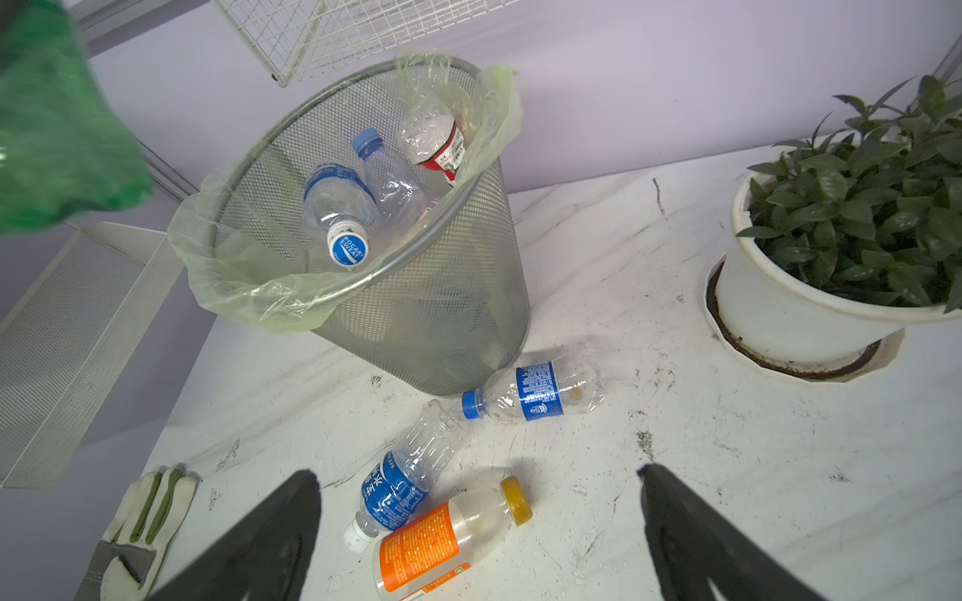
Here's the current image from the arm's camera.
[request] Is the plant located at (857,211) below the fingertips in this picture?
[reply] No.
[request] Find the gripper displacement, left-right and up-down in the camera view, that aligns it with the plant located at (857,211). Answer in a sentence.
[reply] Translate 26.6 cm to the right and 2.9 cm up.
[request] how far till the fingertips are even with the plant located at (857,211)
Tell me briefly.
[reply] Around 16.6 cm to go.
